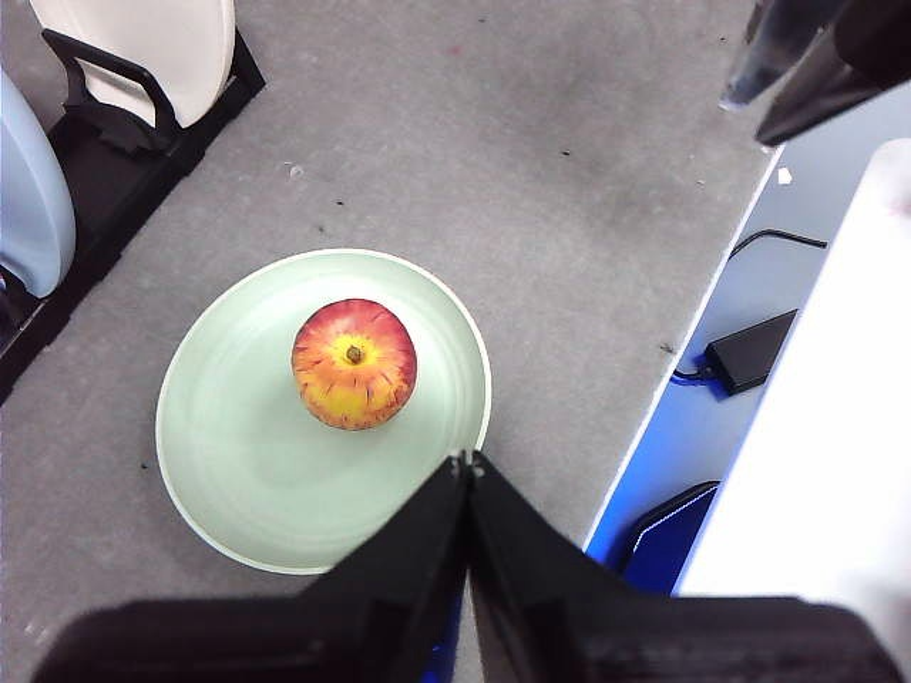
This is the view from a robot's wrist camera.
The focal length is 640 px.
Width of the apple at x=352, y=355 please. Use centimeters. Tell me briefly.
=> The estimated width of the apple at x=352, y=355 is 6.4 centimeters.
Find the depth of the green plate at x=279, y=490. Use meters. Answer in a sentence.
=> The camera sees the green plate at x=279, y=490 at a depth of 0.383 meters.
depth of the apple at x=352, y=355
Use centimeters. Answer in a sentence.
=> Measured from the camera, the apple at x=352, y=355 is 33.4 centimeters away.
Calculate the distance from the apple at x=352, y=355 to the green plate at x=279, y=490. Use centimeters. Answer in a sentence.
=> The vector from the apple at x=352, y=355 to the green plate at x=279, y=490 has a length of 10.8 centimeters.
